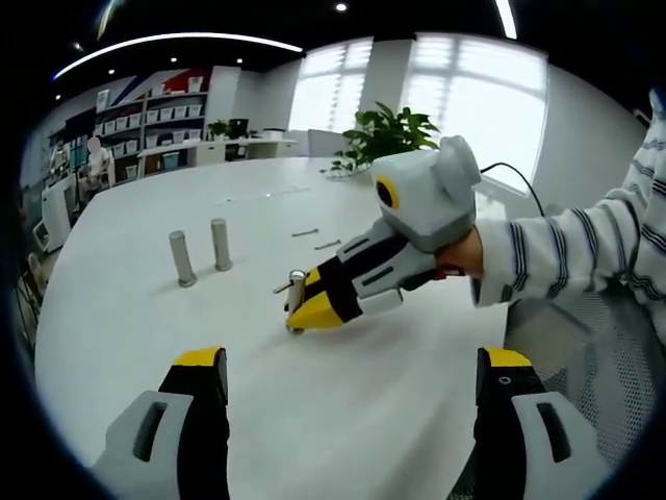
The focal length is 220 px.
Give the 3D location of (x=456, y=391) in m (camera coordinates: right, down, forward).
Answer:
(0.102, 0.128, 0.161)

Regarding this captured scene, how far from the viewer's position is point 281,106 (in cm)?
377.6

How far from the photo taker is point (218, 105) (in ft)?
11.525

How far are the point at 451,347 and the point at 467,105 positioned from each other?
2.686 m

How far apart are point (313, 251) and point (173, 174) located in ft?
2.604

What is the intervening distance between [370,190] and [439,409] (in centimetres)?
70.1

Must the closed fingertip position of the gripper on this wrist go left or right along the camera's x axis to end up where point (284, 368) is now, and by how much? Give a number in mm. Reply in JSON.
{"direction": "left", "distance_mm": 57}

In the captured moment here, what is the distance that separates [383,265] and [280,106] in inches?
199.22

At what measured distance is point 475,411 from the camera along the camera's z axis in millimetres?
140

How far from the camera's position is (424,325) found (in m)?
0.234

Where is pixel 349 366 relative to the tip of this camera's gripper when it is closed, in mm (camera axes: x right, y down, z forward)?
(-3, 38, 61)

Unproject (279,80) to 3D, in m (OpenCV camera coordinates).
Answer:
(-1.542, -3.903, 3.620)

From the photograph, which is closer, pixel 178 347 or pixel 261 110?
pixel 178 347

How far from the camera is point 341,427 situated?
0.415 feet

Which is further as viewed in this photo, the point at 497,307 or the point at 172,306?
the point at 497,307

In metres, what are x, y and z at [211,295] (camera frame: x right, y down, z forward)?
(-0.153, 0.044, 0.211)

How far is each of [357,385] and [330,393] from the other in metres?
0.024

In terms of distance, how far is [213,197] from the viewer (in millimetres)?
464

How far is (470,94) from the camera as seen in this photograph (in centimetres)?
171.0

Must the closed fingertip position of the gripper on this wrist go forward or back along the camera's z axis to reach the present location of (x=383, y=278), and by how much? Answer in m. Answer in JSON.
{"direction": "forward", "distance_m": 0.047}

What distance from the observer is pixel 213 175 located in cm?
64.9

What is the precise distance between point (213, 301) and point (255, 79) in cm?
620.5

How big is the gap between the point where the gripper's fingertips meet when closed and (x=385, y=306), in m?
0.056

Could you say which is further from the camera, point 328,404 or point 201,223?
point 201,223

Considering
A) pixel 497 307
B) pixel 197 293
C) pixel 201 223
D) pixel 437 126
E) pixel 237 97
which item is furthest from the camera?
pixel 237 97

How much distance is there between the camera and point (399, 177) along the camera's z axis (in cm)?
13.9

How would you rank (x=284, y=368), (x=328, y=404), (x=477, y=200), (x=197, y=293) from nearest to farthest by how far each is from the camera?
(x=328, y=404) → (x=284, y=368) → (x=197, y=293) → (x=477, y=200)
